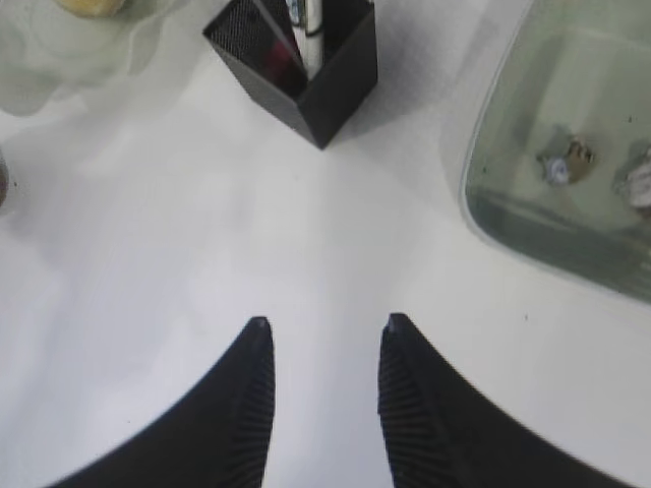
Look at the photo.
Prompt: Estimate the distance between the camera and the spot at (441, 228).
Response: 36.0 centimetres.

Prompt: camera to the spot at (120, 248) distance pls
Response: 39.3 centimetres.

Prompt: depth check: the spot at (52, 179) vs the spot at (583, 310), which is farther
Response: The spot at (52, 179).

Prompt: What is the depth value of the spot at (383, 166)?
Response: 37.1 centimetres.

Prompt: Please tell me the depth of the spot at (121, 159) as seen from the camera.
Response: 40.1 centimetres.

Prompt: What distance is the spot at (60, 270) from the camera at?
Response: 39.8 centimetres.

